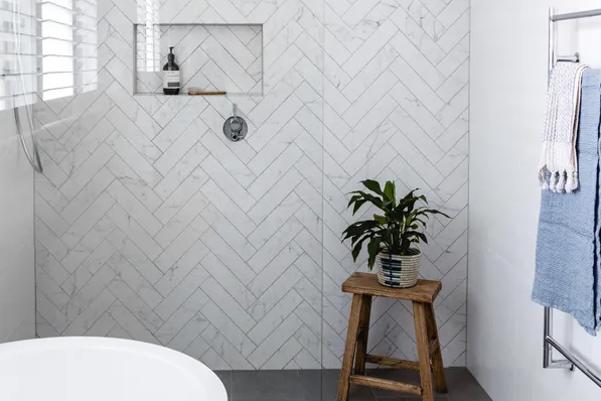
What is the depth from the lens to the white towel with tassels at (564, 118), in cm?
215.6
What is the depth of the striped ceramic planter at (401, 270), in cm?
296.5
